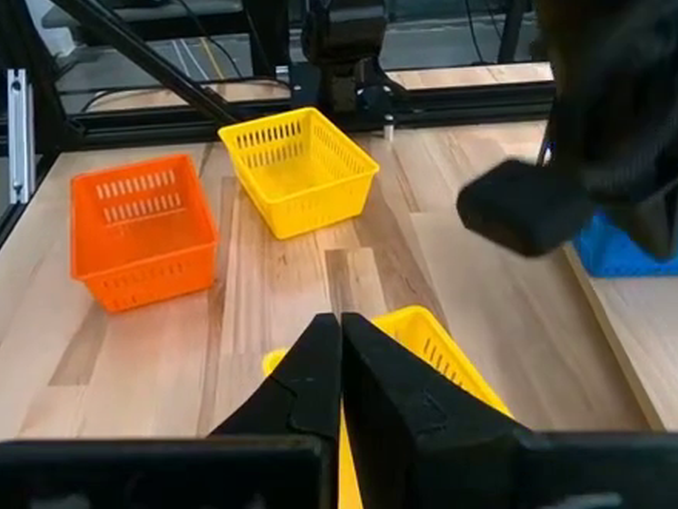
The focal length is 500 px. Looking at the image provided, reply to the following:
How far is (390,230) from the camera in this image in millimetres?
485

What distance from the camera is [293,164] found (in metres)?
0.560

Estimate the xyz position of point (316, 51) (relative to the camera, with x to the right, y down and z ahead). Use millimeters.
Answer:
(-26, -228, 558)

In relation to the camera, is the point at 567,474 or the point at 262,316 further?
the point at 262,316

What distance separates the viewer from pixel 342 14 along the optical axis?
1.685 feet

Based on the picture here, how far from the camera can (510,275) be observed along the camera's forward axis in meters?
0.439

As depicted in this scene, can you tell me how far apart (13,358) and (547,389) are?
0.393 metres

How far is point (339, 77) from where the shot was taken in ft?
1.939

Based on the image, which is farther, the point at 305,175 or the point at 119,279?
the point at 305,175

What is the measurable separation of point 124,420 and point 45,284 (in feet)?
0.574

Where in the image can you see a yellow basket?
(447, 361)

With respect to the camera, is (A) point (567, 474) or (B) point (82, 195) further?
(B) point (82, 195)

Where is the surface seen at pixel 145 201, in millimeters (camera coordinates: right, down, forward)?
(-190, -52, 474)

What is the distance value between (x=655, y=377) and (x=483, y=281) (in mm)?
137

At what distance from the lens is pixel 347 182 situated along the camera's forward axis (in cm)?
45.2

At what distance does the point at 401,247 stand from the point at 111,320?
261 mm

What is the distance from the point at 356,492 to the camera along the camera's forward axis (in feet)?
0.969

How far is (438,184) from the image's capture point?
544 millimetres
